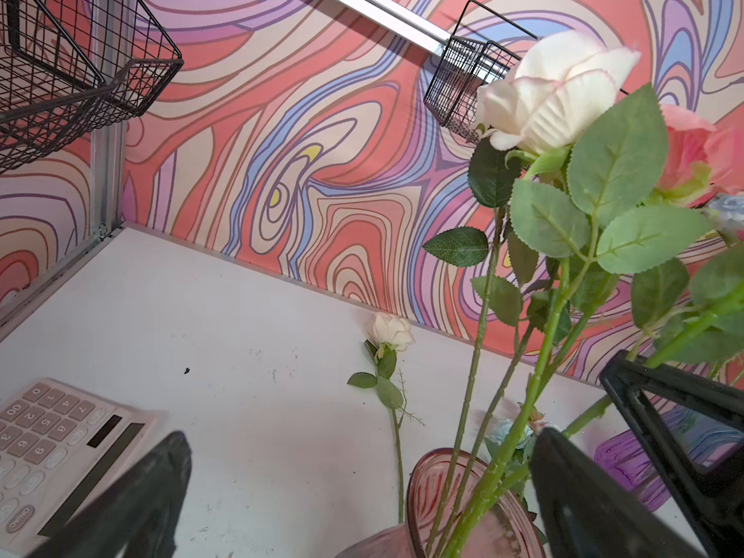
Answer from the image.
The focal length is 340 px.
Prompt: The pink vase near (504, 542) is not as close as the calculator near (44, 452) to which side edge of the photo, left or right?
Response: Left

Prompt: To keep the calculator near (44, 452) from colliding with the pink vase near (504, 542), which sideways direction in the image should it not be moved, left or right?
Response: Right

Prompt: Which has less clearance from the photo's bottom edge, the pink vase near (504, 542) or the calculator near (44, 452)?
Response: The pink vase

